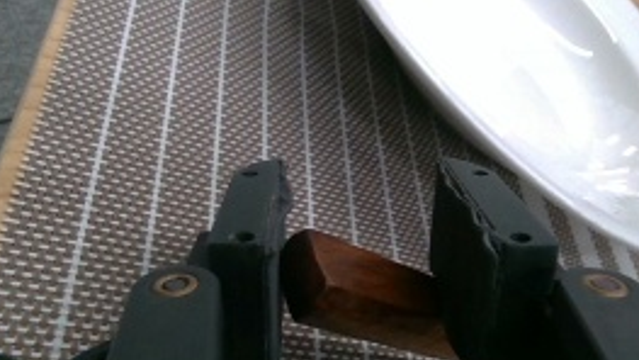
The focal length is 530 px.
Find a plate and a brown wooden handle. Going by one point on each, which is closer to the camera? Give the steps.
Plate: at (540, 76), depth ≈ 23.5 cm
Brown wooden handle: at (363, 295), depth ≈ 8.9 cm
Depths: 8.9 < 23.5
Closer to the camera: brown wooden handle
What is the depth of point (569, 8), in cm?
25.6
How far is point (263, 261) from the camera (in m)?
0.07
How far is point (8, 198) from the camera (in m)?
0.10
